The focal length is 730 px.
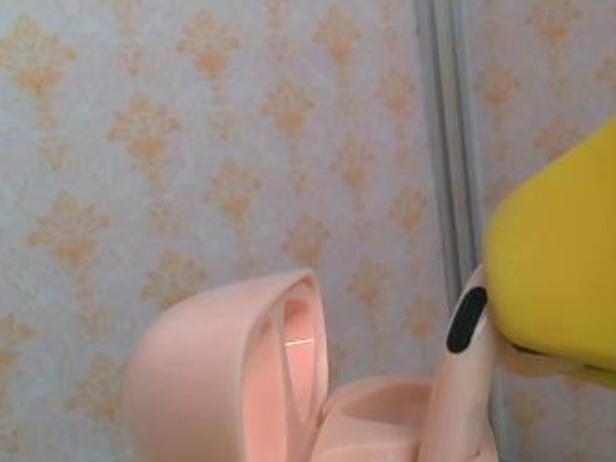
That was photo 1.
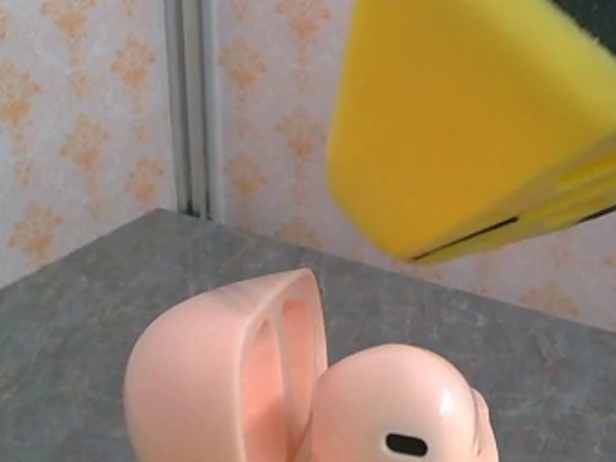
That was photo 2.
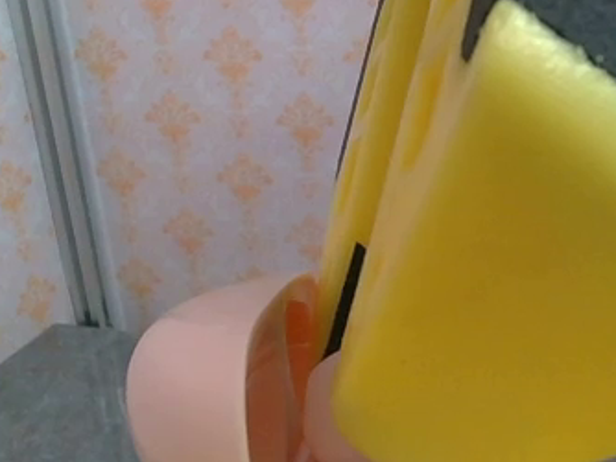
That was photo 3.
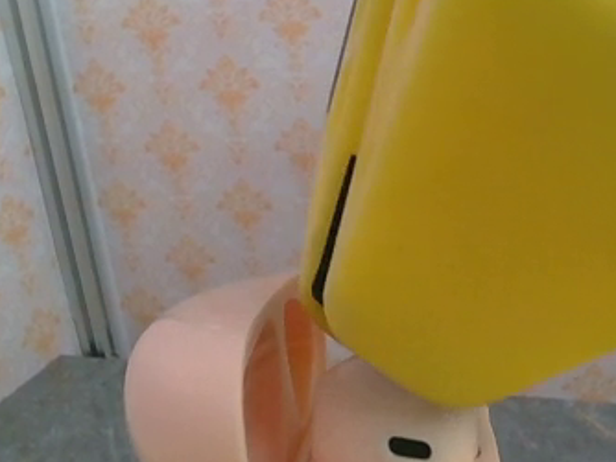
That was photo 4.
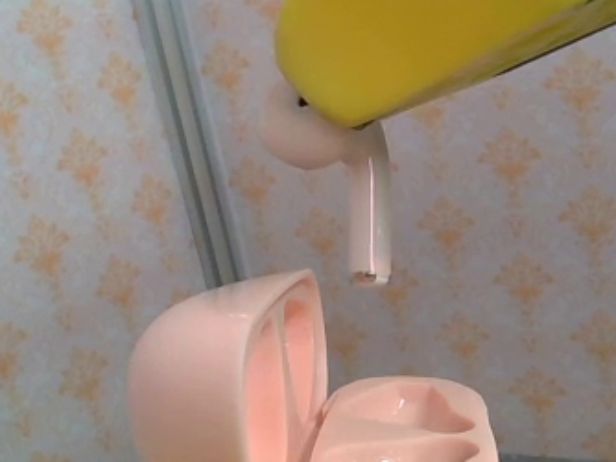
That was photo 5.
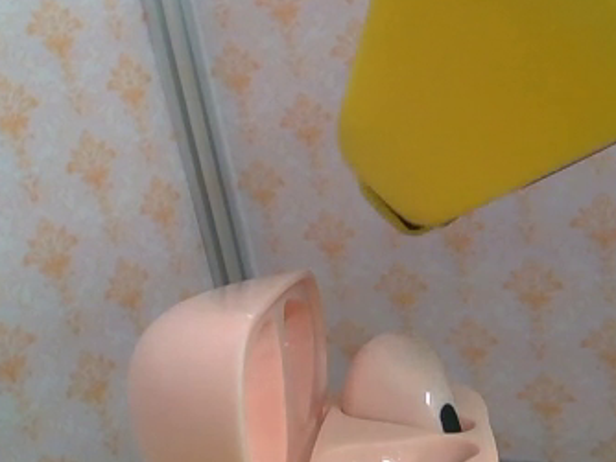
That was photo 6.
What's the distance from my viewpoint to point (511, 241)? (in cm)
Roughly 68.0 centimetres.
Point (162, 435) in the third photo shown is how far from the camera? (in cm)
I'd estimate 6.4 centimetres.
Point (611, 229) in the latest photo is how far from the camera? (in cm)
It's roughly 63.0 centimetres from the lens.
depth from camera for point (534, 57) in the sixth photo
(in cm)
It's roughly 6.0 centimetres from the lens.
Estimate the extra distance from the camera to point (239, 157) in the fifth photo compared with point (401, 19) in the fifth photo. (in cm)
About 71.7 centimetres.
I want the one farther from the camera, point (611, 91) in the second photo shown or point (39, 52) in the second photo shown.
The farther one is point (39, 52) in the second photo shown.
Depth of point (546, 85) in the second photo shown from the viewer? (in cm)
The depth is 6.2 centimetres.
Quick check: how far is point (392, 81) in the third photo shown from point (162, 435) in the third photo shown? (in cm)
I'd say 5.0 centimetres.
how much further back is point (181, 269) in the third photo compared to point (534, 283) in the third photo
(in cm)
77.4 centimetres more distance.
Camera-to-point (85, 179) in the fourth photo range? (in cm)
It's about 79.7 centimetres away.
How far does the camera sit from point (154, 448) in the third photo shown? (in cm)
Maybe 6.5 centimetres.
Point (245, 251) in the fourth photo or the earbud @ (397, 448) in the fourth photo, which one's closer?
The earbud @ (397, 448) in the fourth photo is closer.
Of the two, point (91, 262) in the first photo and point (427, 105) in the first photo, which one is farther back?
It would be point (427, 105) in the first photo.
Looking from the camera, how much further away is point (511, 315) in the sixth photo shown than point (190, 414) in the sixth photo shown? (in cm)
Point (511, 315) in the sixth photo shown is farther by 63.1 centimetres.
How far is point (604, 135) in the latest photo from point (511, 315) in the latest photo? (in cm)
Around 67.4 centimetres, point to point.
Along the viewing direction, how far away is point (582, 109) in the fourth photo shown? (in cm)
Roughly 3.9 centimetres.
